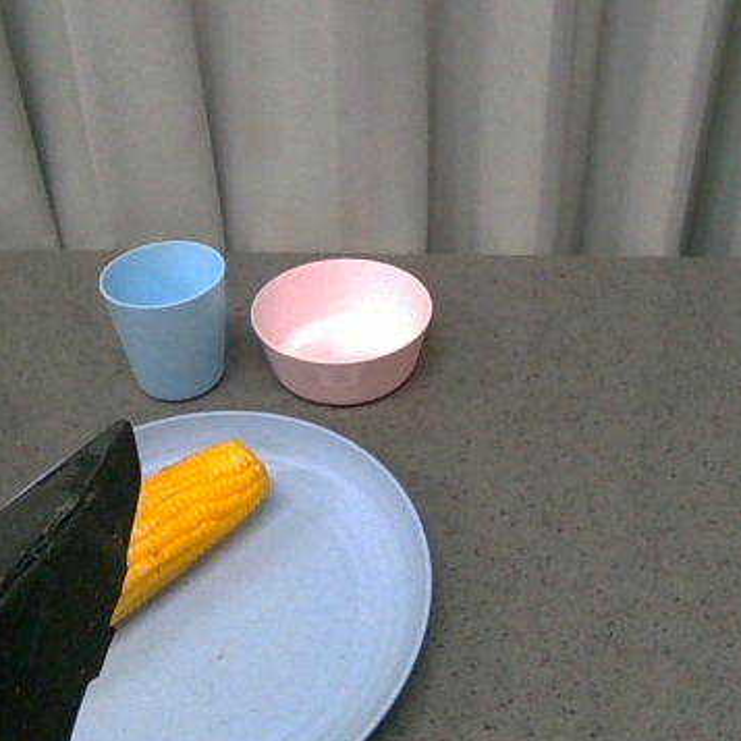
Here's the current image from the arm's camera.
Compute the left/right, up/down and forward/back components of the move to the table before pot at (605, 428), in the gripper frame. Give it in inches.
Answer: It's 4.7 inches right, 11.0 inches down and 12.4 inches forward in the gripper's frame.
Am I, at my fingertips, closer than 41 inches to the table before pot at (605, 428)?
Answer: Yes.
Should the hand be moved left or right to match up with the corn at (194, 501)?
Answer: Going by the photo, left.
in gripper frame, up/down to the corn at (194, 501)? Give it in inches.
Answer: 9.3 inches down in the wrist view.
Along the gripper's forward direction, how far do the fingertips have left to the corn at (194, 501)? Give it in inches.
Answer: 8.4 inches from the fingertips.
